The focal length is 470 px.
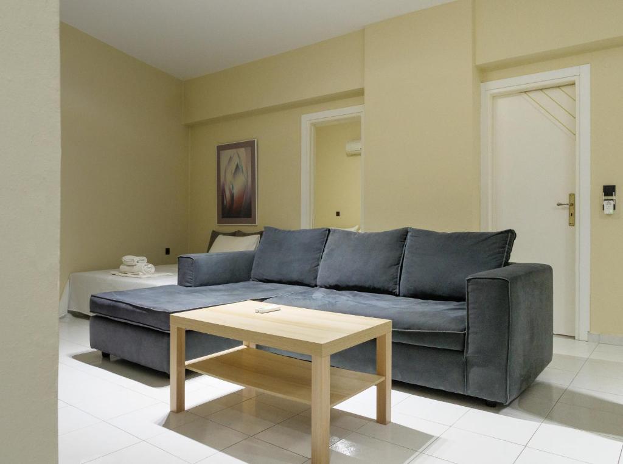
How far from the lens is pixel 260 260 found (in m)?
4.08

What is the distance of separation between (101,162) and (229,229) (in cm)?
169

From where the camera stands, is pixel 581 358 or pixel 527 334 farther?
pixel 581 358

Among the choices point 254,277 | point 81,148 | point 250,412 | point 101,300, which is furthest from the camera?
point 81,148

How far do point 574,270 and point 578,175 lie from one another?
78cm

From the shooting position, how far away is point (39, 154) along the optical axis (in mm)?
713

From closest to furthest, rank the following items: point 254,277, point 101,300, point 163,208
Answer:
point 101,300 < point 254,277 < point 163,208

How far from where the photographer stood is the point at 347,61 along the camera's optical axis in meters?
4.77

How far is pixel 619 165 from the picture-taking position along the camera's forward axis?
356 cm

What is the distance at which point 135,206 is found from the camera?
5758mm

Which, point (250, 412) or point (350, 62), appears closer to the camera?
point (250, 412)

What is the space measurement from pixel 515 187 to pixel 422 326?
2.21 m

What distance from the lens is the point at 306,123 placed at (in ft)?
17.4

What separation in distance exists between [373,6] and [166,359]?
3.49 metres

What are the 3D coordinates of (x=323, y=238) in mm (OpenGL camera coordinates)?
(99, -56, -3887)

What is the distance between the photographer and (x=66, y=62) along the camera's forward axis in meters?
4.98

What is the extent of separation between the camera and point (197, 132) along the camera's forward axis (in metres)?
6.40

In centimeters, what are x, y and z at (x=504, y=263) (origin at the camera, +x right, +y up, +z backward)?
(121, -20, -291)

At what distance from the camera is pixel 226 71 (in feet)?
19.1

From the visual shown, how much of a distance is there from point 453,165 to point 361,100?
1330 mm

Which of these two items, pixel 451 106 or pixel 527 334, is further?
pixel 451 106

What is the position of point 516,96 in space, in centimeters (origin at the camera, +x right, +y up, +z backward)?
(181, 119, -411)

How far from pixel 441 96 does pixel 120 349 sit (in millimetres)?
3303
